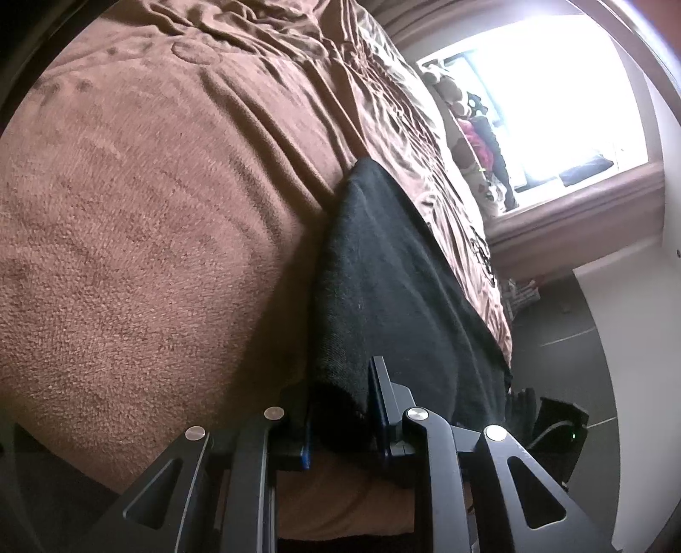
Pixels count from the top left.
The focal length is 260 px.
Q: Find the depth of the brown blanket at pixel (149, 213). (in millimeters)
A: 98 millimeters
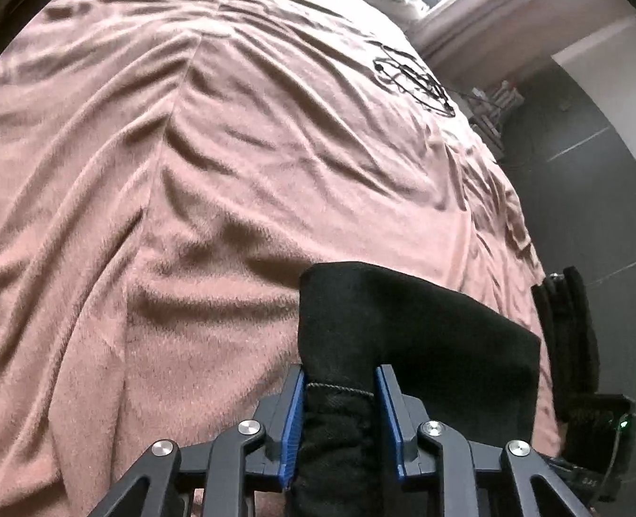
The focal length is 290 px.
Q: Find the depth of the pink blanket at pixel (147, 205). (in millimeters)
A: 133 millimeters
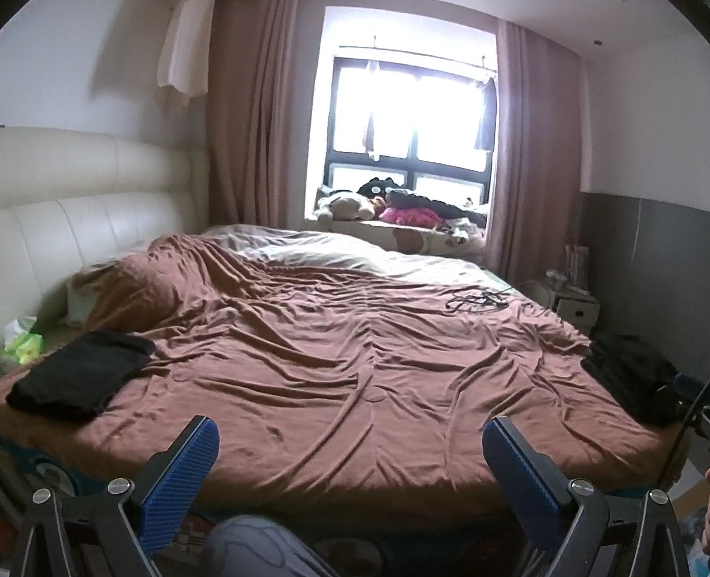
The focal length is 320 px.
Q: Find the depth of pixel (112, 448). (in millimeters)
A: 327 millimeters
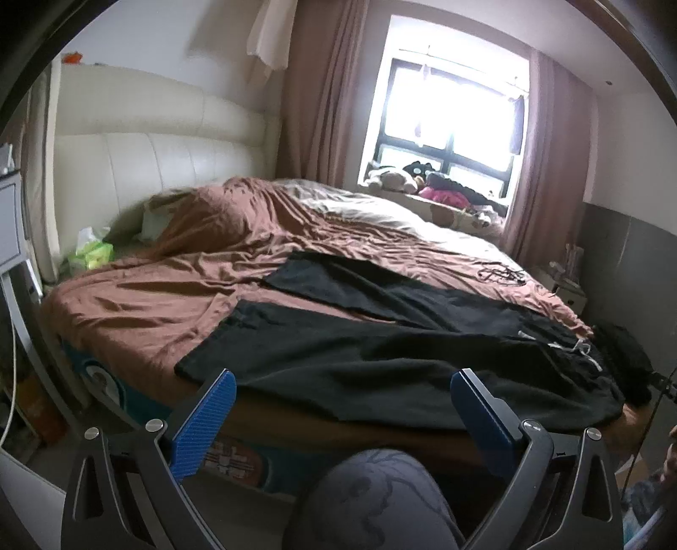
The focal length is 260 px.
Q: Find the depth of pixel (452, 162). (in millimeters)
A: 2280 millimeters
